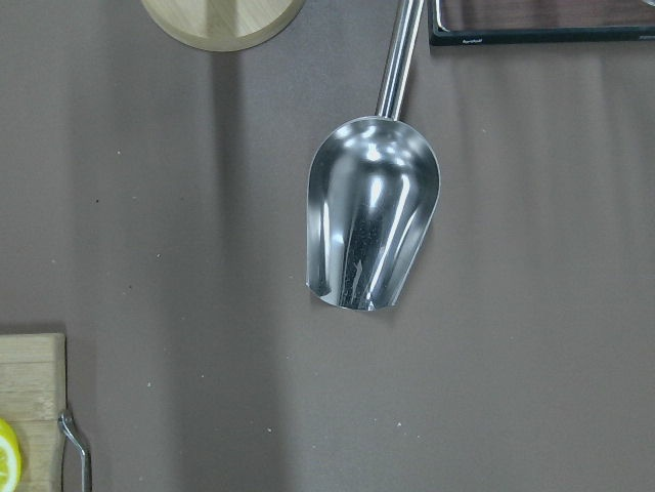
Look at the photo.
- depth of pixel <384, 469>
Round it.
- 15 inches
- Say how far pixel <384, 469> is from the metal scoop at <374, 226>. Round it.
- 8 inches
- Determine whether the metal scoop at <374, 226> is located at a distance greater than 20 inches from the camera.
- No
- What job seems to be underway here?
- No clear task is visible, though the kitchen-type items laid out on the surface could be for food preparation.
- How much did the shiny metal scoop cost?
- I can't tell the scoop's price from a photo.
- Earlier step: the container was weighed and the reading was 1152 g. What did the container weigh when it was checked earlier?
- The container weighed 1152 g.
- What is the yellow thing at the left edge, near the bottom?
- It looks like a cut lemon.
